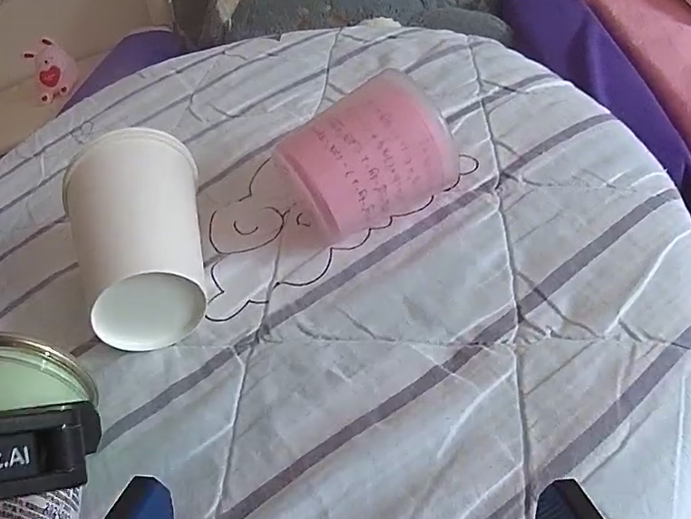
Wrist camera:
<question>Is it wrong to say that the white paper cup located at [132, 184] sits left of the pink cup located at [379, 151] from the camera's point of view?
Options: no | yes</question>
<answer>no</answer>
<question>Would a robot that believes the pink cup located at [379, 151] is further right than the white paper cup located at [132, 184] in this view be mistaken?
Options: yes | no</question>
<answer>no</answer>
